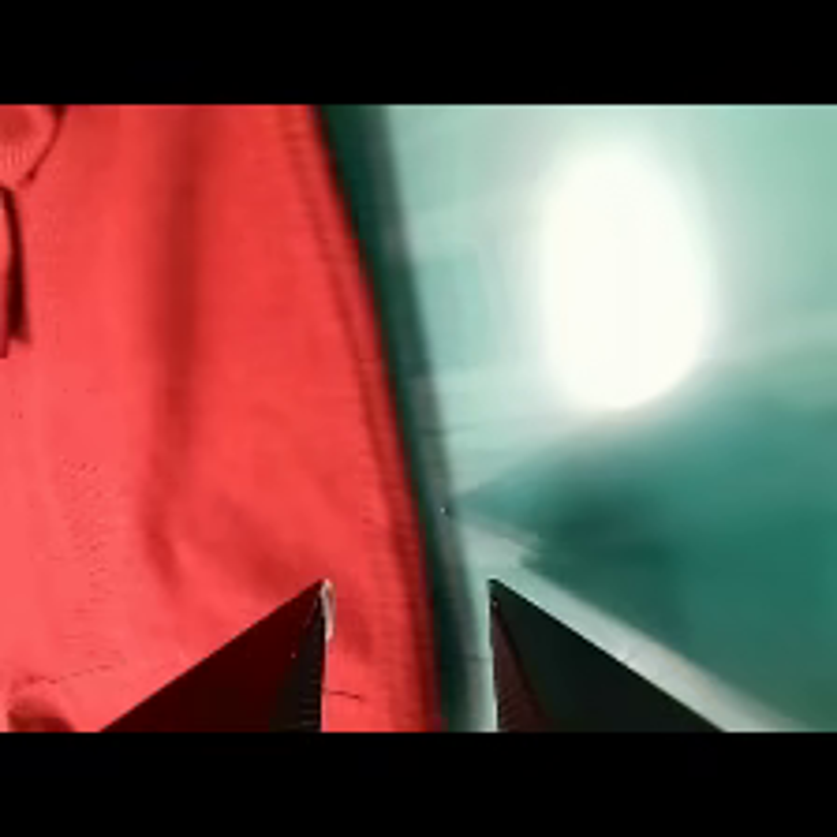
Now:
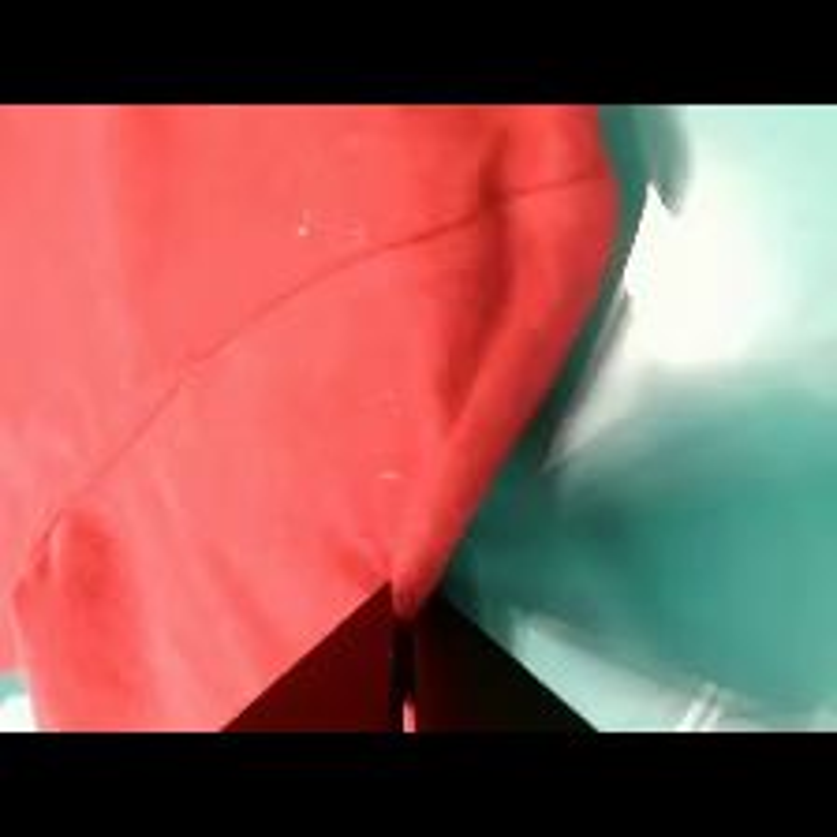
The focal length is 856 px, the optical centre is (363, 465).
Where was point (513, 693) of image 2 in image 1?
on the gripper
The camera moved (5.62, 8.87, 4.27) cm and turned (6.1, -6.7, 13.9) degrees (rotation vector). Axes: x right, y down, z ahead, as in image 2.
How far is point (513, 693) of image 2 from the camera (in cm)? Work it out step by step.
In image 1: it moves with the camera, so can't triangulate
Estimated depth: about 13.5 cm
